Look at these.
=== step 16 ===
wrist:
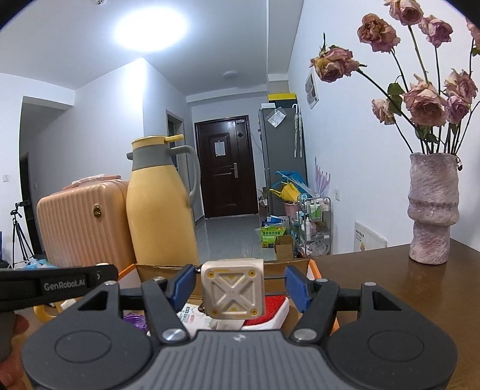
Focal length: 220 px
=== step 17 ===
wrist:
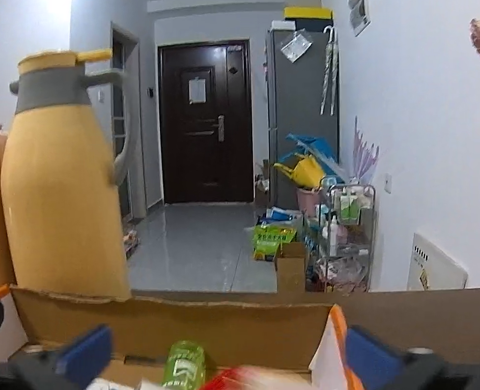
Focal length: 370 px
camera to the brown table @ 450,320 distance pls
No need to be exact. Roughly 0.4 m.
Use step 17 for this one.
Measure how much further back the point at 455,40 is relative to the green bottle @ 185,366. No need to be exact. Roughly 0.6 m.
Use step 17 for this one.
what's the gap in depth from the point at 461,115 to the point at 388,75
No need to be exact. Roughly 0.6 m.
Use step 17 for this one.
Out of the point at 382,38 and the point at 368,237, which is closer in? The point at 382,38.
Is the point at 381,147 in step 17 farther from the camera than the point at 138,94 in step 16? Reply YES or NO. NO.
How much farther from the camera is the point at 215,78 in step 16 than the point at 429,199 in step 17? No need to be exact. 2.3 m.
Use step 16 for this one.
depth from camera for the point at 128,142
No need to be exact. Roughly 2.5 m.
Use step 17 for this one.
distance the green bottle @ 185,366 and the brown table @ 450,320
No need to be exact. Roughly 0.3 m.
